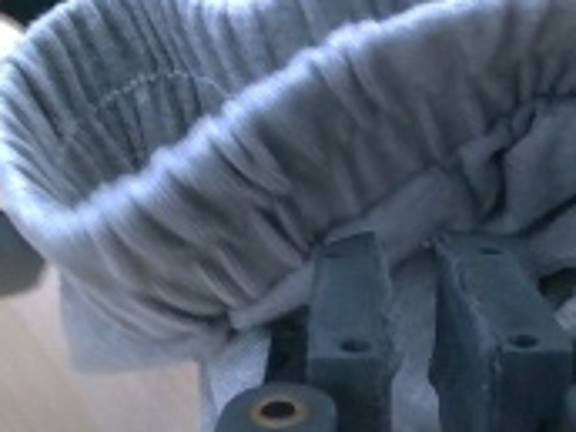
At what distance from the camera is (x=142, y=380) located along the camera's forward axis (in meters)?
0.19

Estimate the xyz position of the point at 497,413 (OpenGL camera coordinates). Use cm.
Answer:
(2.1, -2.0, -7.2)

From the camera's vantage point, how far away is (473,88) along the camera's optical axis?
3.59 inches

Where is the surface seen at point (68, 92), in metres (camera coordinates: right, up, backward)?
(-0.030, 0.017, -0.104)

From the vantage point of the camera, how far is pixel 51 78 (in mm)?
103

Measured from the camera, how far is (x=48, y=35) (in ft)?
0.33

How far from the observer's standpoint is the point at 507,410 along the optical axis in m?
0.07

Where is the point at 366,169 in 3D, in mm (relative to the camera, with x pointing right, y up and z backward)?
(11, 6, -99)

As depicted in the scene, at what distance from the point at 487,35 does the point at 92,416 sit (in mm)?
149

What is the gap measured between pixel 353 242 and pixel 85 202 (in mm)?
36

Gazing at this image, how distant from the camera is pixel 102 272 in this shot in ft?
0.32

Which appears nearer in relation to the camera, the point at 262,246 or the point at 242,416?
the point at 242,416

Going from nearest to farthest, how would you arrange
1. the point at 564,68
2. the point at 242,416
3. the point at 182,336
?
the point at 242,416 → the point at 564,68 → the point at 182,336

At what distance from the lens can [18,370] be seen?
207mm

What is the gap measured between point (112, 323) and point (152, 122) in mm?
30

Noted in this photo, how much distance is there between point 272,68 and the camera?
0.322 ft

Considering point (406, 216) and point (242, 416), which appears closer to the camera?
point (242, 416)

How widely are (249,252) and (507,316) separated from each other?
38 mm

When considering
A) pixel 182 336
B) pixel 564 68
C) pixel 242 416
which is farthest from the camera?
pixel 182 336

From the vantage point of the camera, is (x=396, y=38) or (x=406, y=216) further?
(x=406, y=216)

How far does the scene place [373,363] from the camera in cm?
7.3

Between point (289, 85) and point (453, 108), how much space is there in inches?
0.87

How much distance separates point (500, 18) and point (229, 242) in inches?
1.74
